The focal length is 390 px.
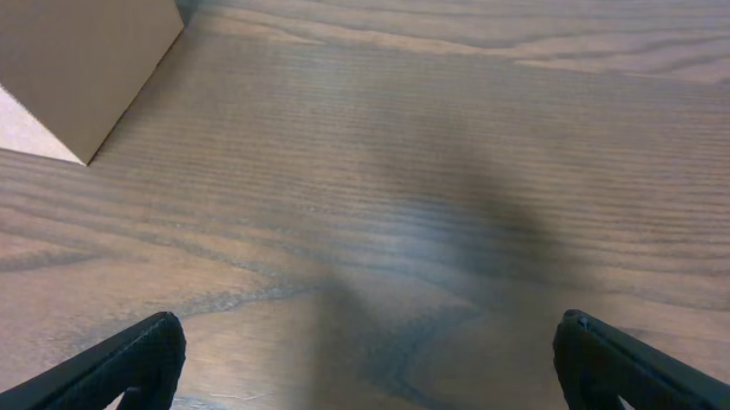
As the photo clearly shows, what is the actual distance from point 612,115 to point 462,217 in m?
0.13

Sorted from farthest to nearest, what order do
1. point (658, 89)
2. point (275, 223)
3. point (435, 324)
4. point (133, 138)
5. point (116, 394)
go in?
1. point (658, 89)
2. point (133, 138)
3. point (275, 223)
4. point (435, 324)
5. point (116, 394)

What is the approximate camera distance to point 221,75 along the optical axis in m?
0.26

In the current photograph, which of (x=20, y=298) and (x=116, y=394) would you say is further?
(x=20, y=298)

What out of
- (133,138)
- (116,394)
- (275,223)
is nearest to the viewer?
(116,394)

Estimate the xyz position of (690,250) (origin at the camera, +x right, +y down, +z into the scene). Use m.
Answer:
(0.173, 0.024, 0.203)

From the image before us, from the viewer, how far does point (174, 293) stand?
189 millimetres

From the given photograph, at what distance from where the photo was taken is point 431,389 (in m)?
0.17

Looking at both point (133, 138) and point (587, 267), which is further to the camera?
point (133, 138)

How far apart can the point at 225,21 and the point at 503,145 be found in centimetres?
22.5

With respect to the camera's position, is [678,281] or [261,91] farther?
[261,91]

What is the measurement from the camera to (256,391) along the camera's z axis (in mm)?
168

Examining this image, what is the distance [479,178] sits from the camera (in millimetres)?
224

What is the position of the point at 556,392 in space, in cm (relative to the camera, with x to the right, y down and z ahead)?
(8.5, 8.3, 16.9)

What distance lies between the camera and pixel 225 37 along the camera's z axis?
0.28 metres

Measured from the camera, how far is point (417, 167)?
8.93 inches

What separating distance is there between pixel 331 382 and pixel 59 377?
124 millimetres

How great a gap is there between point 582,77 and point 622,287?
0.15 meters

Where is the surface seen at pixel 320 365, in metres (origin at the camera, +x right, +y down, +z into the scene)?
(-0.020, 0.072, 0.174)

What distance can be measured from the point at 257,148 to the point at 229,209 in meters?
0.04

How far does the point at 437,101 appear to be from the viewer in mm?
253

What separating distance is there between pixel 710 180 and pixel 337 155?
0.725 feet

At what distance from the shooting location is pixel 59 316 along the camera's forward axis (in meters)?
0.18
